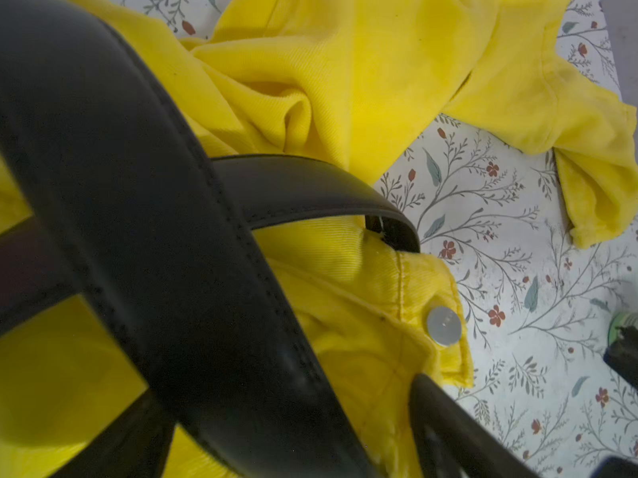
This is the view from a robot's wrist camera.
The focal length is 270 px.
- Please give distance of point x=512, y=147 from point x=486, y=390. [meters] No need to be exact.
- I'd say 0.20m.
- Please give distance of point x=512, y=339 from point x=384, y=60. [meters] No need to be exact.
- I'd say 0.24m.
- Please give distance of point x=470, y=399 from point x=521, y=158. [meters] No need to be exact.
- I'd say 0.21m.
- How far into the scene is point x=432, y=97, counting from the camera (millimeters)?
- I'd say 190mm.
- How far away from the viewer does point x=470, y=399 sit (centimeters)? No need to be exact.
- It's about 23cm away.
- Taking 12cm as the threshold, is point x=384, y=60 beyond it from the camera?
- yep
